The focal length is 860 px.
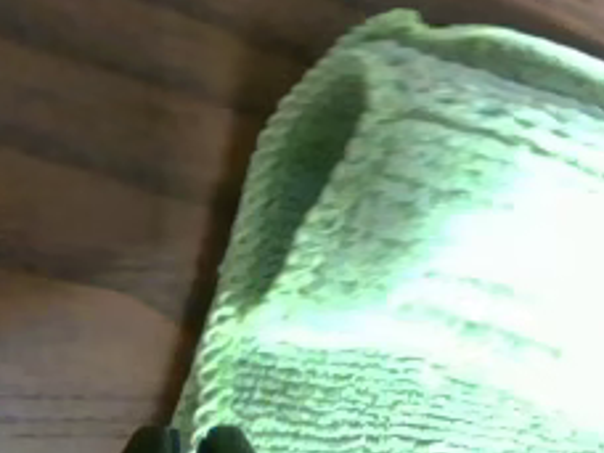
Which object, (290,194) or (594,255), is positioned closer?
(290,194)

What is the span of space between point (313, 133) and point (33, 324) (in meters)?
0.046

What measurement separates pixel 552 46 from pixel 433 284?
0.046m

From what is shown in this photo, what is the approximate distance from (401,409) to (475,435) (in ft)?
0.057

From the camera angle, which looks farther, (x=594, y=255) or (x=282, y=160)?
(x=594, y=255)

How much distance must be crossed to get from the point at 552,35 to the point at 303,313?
0.067 meters

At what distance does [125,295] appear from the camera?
11.8 cm

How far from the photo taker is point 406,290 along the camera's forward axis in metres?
0.130

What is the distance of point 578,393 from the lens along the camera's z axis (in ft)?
0.521

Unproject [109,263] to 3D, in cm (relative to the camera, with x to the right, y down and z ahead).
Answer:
(-2.6, 0.5, 11.5)

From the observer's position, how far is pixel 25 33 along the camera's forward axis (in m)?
0.101

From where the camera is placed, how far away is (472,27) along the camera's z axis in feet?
0.453

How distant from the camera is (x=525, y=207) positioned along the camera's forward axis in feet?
0.429

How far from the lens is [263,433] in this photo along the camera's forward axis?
128 mm

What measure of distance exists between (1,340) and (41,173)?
23 mm

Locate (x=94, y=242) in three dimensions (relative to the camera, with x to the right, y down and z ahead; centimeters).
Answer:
(-2.8, 0.2, 11.3)

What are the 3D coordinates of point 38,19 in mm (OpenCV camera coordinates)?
(-33, -26, 102)

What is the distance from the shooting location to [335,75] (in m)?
0.119

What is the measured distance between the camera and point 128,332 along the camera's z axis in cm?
11.9

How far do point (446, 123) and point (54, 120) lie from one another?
53 mm
